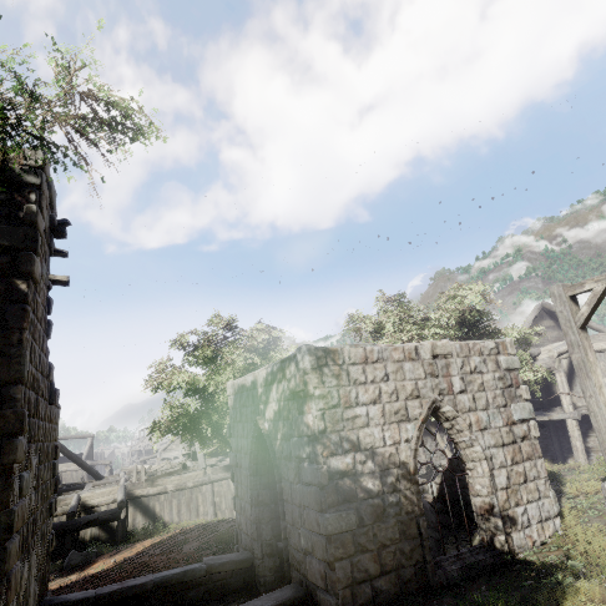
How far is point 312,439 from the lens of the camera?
768 cm

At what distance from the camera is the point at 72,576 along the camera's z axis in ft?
46.9

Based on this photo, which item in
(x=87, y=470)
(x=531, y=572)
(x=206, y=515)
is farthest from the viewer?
(x=87, y=470)

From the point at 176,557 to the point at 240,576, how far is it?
161 inches

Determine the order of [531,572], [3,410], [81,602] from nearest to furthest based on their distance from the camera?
[3,410]
[531,572]
[81,602]

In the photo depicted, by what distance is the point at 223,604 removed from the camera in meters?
9.60

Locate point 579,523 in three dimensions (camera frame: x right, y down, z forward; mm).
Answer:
(6360, 5084, 9578)

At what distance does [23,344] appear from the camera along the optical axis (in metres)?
6.01

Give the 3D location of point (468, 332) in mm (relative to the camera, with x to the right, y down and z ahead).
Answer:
(7200, 1302, 17694)

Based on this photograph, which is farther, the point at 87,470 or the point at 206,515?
the point at 87,470

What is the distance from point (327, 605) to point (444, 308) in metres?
14.3

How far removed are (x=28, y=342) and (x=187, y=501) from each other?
20.6 m

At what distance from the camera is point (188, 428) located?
1641 centimetres

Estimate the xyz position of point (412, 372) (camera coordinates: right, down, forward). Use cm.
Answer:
(240, 154, 895)

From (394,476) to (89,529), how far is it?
20648mm

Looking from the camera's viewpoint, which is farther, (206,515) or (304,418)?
(206,515)

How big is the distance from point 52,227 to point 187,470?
20.5 m

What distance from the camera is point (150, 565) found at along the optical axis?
43.1 feet

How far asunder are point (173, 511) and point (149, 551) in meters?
8.82

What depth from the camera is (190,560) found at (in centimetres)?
1288

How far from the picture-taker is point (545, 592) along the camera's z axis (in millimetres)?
6088

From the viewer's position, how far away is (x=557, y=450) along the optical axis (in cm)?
2002

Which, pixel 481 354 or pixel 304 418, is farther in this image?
pixel 481 354
